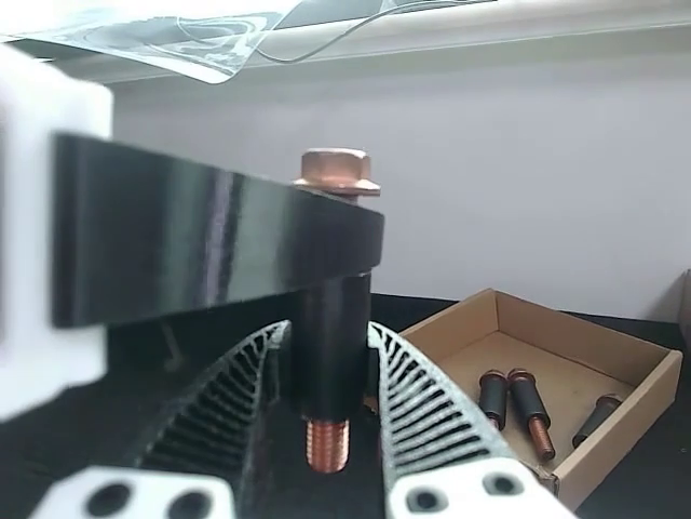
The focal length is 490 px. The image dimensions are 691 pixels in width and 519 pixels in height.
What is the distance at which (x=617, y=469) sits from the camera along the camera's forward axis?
11.45 inches

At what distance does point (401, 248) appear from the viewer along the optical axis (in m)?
0.518

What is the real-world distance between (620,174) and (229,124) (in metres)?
0.392

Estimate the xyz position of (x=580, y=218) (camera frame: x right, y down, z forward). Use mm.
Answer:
(211, -31, 437)

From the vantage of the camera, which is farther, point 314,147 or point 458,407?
point 314,147

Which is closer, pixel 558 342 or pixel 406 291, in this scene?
pixel 558 342

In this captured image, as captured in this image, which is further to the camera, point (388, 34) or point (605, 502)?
point (388, 34)

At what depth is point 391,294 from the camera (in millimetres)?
545

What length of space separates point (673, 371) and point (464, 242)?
0.689 ft

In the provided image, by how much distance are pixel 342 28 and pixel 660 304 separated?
1.231 feet

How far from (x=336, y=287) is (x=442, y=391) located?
34 millimetres

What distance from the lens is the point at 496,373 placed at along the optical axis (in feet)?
1.208

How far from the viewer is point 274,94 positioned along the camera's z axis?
0.514 m

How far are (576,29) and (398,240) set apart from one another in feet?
0.794

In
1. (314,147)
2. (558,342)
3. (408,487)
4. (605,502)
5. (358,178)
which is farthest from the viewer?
(314,147)

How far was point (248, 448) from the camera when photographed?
0.090 m

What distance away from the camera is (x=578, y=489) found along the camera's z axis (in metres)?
0.262

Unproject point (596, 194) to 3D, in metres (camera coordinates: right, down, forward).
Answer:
(0.219, -0.051, 0.425)

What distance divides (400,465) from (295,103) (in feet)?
1.536

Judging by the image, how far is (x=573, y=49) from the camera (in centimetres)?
39.2

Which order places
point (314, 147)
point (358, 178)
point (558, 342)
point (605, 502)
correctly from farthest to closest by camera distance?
1. point (314, 147)
2. point (558, 342)
3. point (605, 502)
4. point (358, 178)

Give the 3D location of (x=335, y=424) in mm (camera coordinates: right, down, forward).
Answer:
(-2, 43, 124)

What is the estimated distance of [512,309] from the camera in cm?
42.7
